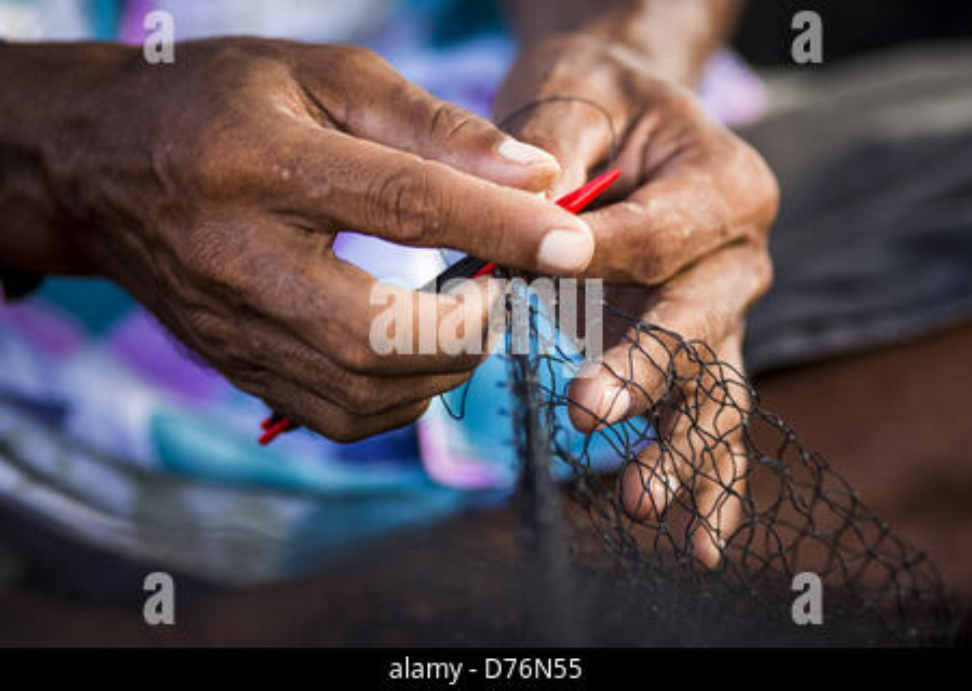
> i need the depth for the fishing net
428 mm
